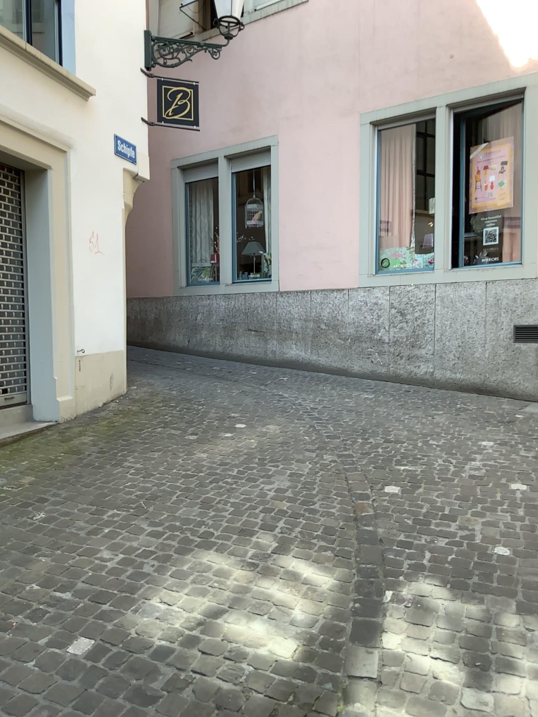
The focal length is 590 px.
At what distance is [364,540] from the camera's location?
3.05 metres

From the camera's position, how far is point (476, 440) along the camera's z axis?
4652 mm

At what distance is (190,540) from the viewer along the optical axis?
3.04 metres

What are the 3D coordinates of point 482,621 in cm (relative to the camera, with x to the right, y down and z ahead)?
(83, 104, 233)

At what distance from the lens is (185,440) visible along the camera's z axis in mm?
4746

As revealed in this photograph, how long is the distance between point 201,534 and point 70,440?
2.08 m

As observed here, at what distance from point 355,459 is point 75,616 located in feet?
7.89

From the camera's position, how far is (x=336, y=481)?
12.7 ft

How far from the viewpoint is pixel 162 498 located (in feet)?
11.8

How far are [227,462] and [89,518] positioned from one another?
118 cm

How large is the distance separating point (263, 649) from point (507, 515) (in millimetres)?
1739

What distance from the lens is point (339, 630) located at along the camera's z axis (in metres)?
2.30

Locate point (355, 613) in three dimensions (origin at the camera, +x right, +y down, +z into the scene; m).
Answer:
(0.35, 1.04, 2.41)

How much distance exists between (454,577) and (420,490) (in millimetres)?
1058

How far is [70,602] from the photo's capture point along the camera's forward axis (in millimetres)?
2467

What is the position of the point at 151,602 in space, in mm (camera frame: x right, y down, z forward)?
(-495, 1024, 2473)

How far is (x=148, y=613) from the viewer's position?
2.39 meters
